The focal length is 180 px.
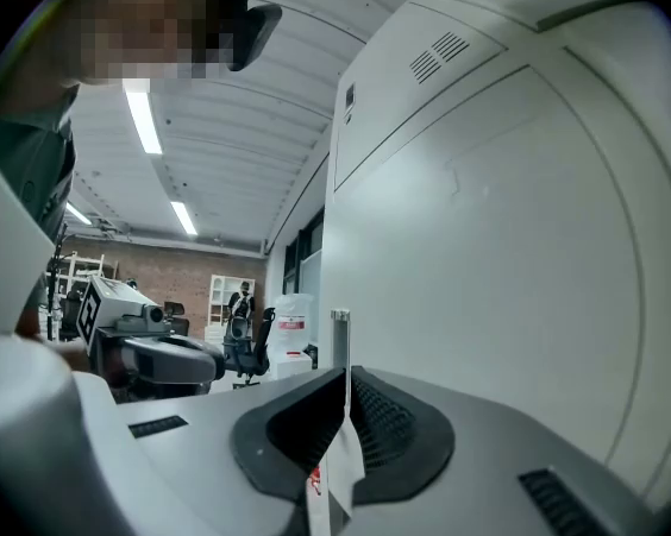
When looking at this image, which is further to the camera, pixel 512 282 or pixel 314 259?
pixel 314 259

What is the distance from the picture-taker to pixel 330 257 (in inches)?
9.47

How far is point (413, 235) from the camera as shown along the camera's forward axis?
12.0cm

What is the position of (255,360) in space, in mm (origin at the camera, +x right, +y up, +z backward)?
(-1001, -1124, -1964)

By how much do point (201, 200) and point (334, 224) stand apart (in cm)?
334.8

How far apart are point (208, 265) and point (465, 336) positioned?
4842 mm

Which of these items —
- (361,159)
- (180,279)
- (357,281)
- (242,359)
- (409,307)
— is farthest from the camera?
(180,279)

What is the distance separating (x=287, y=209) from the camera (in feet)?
8.868

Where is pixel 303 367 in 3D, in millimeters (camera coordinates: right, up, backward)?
(-244, -743, -1226)

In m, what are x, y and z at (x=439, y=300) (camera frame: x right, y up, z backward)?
(0.062, -0.019, -0.096)

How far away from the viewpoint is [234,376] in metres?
2.434

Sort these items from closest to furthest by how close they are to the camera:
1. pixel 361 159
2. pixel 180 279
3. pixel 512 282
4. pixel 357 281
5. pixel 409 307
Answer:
pixel 512 282, pixel 409 307, pixel 357 281, pixel 361 159, pixel 180 279

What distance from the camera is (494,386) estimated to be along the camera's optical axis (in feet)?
0.189

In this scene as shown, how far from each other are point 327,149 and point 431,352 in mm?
1870

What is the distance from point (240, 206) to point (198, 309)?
102.43 inches

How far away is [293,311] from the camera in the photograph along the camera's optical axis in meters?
1.318

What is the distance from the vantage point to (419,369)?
9.9 cm

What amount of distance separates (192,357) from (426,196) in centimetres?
22.4

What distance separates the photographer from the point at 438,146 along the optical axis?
10.5 cm

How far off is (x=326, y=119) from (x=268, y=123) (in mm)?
551

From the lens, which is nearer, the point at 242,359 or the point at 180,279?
the point at 242,359

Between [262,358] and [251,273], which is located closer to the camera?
[262,358]

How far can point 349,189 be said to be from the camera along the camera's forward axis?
0.719ft
